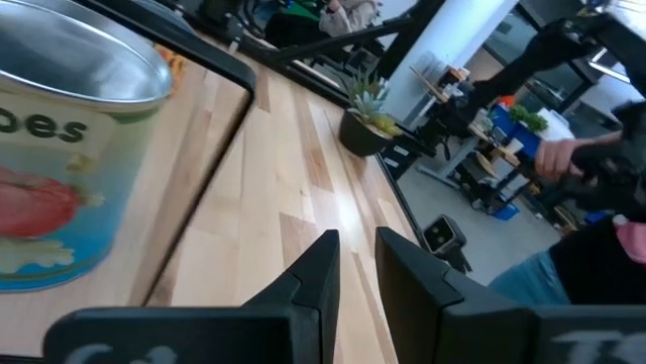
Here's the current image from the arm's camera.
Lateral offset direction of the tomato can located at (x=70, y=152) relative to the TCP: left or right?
left
